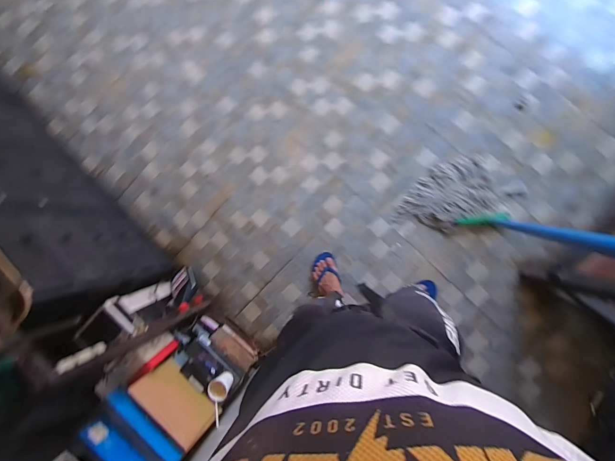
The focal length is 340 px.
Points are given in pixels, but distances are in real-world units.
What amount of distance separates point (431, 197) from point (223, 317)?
1.005 m

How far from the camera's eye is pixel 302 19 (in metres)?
1.434

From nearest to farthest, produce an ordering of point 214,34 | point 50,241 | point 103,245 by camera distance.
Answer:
point 50,241, point 103,245, point 214,34

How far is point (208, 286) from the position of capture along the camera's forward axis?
4.851 feet

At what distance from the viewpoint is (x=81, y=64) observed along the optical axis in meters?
1.466

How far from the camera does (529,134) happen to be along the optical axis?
1372 millimetres

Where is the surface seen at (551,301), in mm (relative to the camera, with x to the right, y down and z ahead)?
(911, 266, 1337)

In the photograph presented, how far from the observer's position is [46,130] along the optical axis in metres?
1.381

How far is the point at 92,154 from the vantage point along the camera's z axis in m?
1.481

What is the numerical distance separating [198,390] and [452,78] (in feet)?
4.955

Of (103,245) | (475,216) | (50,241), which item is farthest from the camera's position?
(475,216)

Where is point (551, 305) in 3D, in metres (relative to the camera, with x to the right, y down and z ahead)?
(0.913, 0.284, 1.341)

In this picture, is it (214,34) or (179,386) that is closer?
(179,386)

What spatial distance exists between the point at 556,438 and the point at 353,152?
1223mm

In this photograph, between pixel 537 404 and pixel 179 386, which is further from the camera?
pixel 537 404

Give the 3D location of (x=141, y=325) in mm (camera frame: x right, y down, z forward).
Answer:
(-560, 318, 1097)

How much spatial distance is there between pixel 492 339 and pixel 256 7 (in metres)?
1.696

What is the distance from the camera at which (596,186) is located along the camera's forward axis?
4.321ft

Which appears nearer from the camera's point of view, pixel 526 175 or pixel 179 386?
pixel 179 386

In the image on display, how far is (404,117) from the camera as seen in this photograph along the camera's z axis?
1399 millimetres

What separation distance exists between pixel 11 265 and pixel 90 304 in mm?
234

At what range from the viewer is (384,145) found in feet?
4.607

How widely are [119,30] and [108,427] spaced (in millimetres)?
1603
